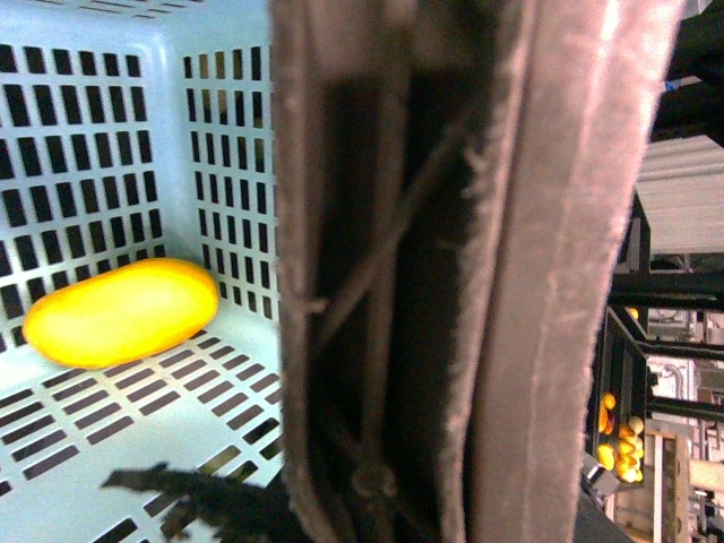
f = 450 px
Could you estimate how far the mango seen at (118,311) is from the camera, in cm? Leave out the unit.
26.9
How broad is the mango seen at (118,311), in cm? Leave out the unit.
5.9
